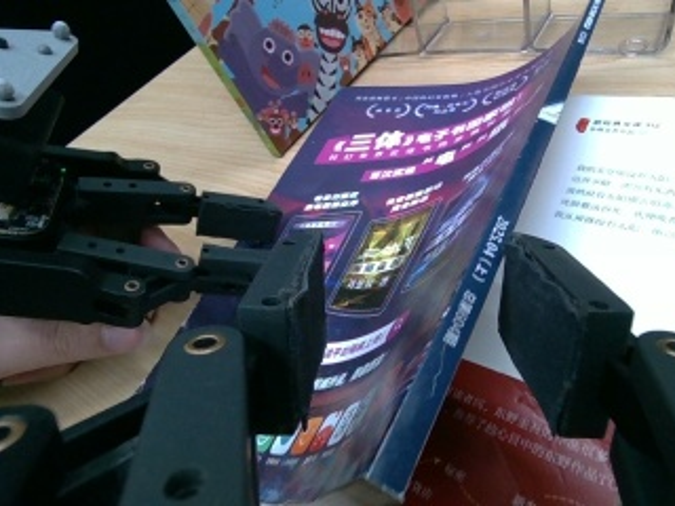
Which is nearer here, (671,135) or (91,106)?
(671,135)

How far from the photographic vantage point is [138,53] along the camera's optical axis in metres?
1.064

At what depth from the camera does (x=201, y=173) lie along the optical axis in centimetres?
34.4

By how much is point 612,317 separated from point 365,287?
144mm

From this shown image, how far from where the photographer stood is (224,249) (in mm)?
204

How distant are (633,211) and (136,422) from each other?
0.154m

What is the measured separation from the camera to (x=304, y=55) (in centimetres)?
31.4

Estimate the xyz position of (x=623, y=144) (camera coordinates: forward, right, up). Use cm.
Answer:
(16.5, 10.9, 4.2)

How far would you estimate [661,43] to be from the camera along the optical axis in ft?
0.815

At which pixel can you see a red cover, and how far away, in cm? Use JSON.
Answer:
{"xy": [500, 443], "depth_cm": 11.5}

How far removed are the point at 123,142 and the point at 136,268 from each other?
296 mm

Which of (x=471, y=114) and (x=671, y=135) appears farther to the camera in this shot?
(x=471, y=114)

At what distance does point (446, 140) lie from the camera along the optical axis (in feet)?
0.844

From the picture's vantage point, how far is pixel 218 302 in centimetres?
22.7

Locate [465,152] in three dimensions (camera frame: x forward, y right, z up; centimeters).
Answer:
(24.0, 6.8, 5.4)

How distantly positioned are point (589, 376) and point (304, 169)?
24.0cm

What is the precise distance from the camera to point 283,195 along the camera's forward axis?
281 mm

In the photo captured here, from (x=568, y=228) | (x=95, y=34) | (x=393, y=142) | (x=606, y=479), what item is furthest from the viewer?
(x=95, y=34)
